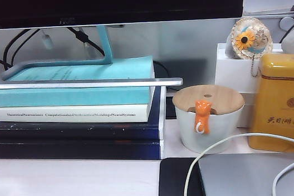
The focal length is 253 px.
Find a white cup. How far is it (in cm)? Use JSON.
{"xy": [207, 118], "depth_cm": 33.7}
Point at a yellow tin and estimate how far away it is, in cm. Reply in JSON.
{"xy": [290, 100], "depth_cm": 34.6}
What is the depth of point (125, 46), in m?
0.58
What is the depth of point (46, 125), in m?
0.39
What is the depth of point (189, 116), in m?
0.36
